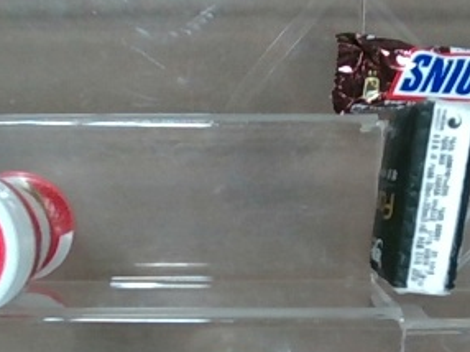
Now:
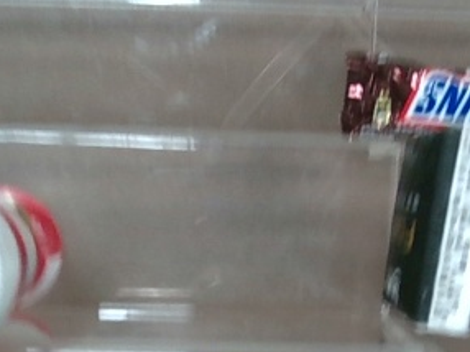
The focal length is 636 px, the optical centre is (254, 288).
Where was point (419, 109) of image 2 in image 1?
[406, 86]
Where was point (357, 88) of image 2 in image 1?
[346, 68]
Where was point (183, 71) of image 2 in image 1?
[183, 56]
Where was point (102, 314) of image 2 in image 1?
[113, 286]
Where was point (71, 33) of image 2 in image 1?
[77, 23]
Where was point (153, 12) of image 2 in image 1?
[153, 0]
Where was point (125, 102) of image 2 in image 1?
[130, 87]
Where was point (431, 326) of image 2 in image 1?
[409, 290]
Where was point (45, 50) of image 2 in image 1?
[53, 39]
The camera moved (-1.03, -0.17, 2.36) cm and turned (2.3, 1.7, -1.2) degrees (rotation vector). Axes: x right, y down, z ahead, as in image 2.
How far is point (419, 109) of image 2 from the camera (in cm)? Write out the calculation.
In image 1: (406, 86)
Lens distortion: small
Corrected for the turn = (406, 86) rotated by (-2.3, -1.7, 1.2) degrees = (388, 118)
Shift in x = 388 - 419 = -31 px
Pixels from centre = 388 - 254 = 134 px
Depth = (focal length × move right - pixels from centre × move ahead) / shift = (636 × (-1.03) - 134 × 2.36) / (-31) = (-655.08 - 316.24) / (-31) = -971.32 / (-31) = 31.3 cm
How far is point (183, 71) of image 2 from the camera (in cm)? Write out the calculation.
In image 1: (183, 56)
Lens distortion: small
Corrected for the turn = (183, 56) rotated by (-2.3, -1.7, 1.2) degrees = (170, 82)
Shift in x = 170 - 183 = -13 px
Pixels from centre = 170 - 254 = -84 px
Depth = (focal length × move right - pixels from centre × move ahead) / shift = (636 × (-1.03) - (-84) × 2.36) / (-13) = (-655.08 - (-198.24)) / (-13) = -456.84 / (-13) = 35.1 cm
